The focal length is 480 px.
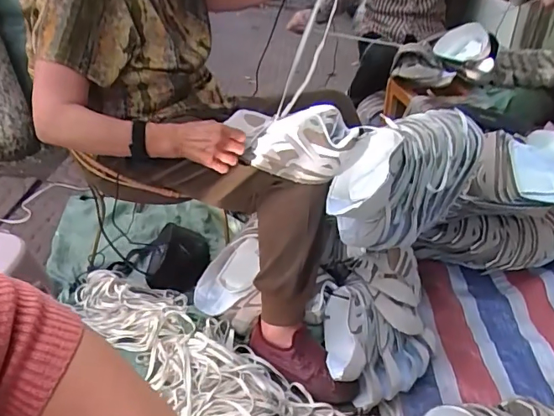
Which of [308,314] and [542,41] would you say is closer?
[308,314]

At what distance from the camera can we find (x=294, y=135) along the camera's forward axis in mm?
836

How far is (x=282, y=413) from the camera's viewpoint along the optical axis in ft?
2.823

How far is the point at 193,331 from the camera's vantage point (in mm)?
959

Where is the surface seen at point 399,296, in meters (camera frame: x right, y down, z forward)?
(0.237, 0.171, 0.923)

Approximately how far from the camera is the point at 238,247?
104.8 centimetres

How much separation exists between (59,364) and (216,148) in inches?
22.00

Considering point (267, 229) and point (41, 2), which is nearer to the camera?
point (41, 2)

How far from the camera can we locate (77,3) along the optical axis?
29.50 inches

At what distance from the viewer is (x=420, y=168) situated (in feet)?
2.691

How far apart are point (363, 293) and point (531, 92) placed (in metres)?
1.361

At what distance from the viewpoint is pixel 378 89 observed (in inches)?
65.27

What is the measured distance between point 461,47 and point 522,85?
1.905 ft

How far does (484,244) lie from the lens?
44.79 inches

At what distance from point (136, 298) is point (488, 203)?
80.3 centimetres

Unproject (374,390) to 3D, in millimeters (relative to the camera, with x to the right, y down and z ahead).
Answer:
(180, 336, 879)

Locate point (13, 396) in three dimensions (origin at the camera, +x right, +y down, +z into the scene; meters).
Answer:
(-0.149, 0.107, 0.271)

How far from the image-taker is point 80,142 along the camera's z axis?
803 mm

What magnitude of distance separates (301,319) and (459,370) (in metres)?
0.345

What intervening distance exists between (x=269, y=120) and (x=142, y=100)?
24.4 cm

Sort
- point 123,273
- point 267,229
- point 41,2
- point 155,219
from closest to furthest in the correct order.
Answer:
point 41,2 → point 267,229 → point 123,273 → point 155,219

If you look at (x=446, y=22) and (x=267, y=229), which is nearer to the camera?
(x=267, y=229)

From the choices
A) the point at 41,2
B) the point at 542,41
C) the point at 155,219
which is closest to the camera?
the point at 41,2
